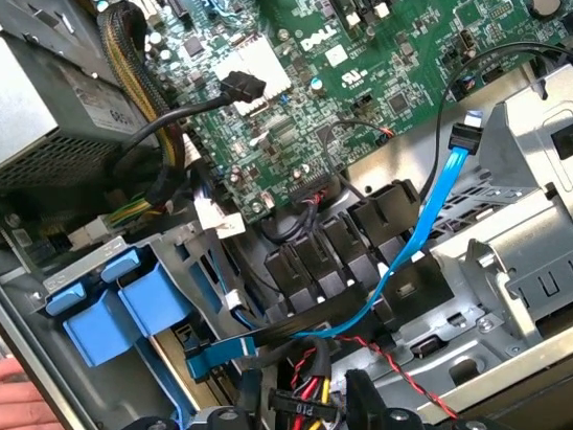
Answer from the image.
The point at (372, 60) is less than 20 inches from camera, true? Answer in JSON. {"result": true}
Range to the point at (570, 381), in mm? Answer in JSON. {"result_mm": 176}
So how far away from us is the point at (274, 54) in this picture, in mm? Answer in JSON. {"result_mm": 303}
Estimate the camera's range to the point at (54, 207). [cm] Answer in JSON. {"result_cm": 23.3}
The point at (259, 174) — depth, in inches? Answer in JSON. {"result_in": 12.7}
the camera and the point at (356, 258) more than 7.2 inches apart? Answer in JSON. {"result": true}
